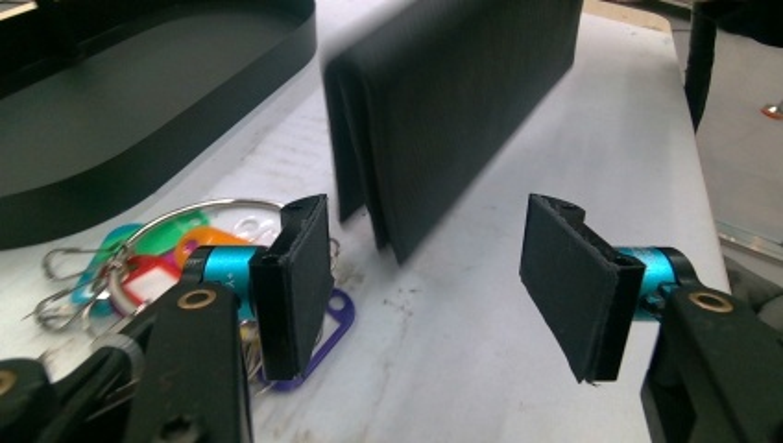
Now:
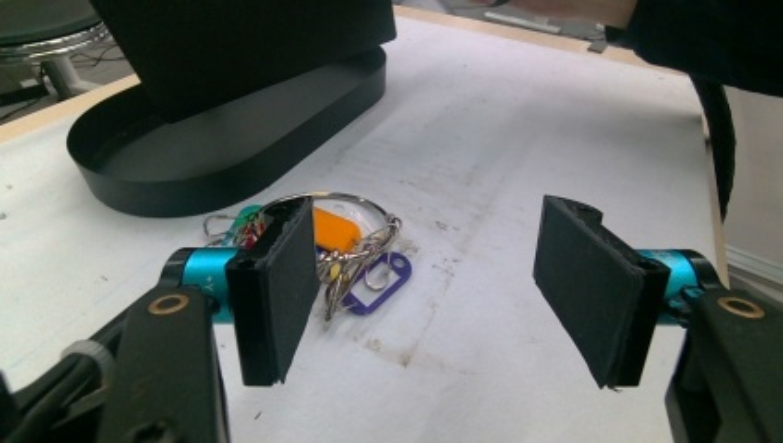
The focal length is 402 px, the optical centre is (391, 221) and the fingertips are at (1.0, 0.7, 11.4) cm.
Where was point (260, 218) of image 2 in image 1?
[131, 250]
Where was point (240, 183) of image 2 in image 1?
[115, 187]
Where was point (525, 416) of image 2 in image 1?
out of view
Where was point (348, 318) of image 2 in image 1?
[266, 399]
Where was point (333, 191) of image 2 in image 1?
[243, 196]
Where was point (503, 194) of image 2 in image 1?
[469, 189]
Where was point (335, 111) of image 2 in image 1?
[254, 75]
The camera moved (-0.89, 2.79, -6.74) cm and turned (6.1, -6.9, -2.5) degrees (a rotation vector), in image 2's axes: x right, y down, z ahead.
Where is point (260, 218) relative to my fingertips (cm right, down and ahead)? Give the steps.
Same point in image 1: (131, 250)
Lens distortion: small
Corrected for the turn = (131, 250) rotated by (-6.1, 6.9, 2.5) degrees = (191, 280)
Shift in x = 191 − 260 = -69 px
Pixels from centre = 191 − 391 = -200 px
Depth = (focal length × move right − pixels from centre × move ahead) ÷ shift = (402 × (-0.89) − (-200) × (-6.74)) ÷ (-69) = (-357.78 − 1348) ÷ (-69) = -1705.78 ÷ (-69) = 24.7 cm
Right of the camera = (x − centre x) × depth ÷ focal length = (260 − 391) × 24.7 ÷ 402 = -8.0 cm
Down from the camera = (y − centre y) × depth ÷ focal length = (218 − 221) × 24.7 ÷ 402 = -0.2 cm
Offset = (right, down, depth) − fingertips = (-8.0, -0.2, 24.7) − (1.0, 0.7, 11.4) = (-9.0, -0.9, 13.3) cm
Between the fingers? no
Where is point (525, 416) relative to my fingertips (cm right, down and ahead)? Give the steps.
Same point in image 1: out of view, so can't triangulate
Depth ≈ 17.7 cm
Right of the camera = (x − centre x) × depth ÷ focal length = (525 − 391) × 17.7 ÷ 402 = 5.9 cm
Down from the camera = (y − centre y) × depth ÷ focal length = (416 − 221) × 17.7 ÷ 402 = 8.6 cm
Offset = (right, down, depth) − fingertips = (5.9, 8.6, 17.7) − (1.0, 0.7, 11.4) = (4.9, 7.9, 6.3) cm
Between the fingers? no
